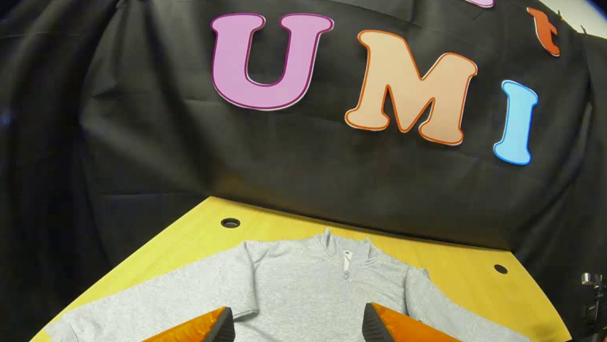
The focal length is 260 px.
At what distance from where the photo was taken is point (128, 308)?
296 mm

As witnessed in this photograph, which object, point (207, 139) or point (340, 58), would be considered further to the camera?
point (207, 139)

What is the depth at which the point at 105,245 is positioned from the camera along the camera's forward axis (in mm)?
653

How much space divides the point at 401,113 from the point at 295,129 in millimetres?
273

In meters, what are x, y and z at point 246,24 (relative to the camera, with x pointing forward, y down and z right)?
(0.554, -0.444, -0.145)

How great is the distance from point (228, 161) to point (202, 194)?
0.168m

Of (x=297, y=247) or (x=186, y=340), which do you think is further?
(x=297, y=247)

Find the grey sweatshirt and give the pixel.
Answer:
(301, 307)

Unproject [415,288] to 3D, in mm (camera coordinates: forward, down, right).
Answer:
(431, 265, 233)

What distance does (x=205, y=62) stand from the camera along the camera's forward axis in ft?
1.982

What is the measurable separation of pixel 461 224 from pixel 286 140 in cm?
59.1

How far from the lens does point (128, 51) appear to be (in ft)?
1.784

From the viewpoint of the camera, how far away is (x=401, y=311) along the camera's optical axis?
1.275 ft

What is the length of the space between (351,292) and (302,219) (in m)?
0.323

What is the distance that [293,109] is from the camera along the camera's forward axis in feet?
2.059

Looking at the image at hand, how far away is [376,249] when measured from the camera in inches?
22.57

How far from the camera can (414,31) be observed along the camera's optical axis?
20.37 inches
